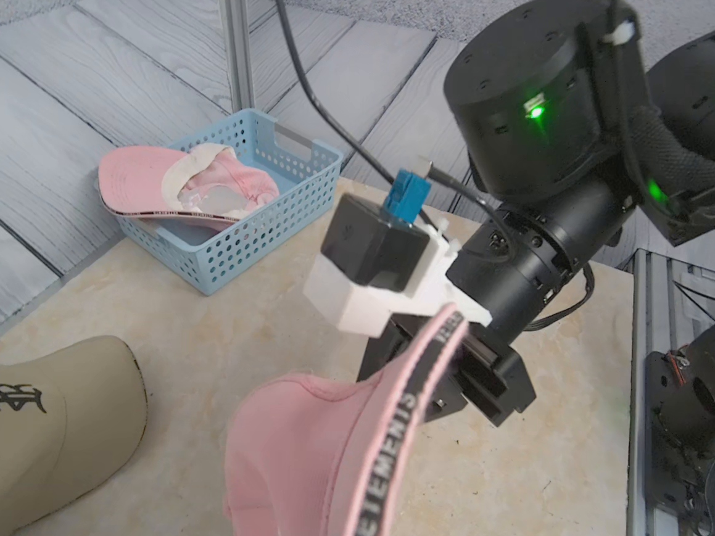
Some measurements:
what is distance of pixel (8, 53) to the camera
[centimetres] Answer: 43.7 centimetres.
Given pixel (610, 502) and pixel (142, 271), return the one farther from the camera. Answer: Pixel (142, 271).
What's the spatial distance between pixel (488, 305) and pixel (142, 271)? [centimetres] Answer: 48.0 centimetres.
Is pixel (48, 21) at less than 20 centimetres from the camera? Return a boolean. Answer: False
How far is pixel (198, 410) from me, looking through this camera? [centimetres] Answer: 41.1 centimetres.
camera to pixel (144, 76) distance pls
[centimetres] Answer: 59.1 centimetres.
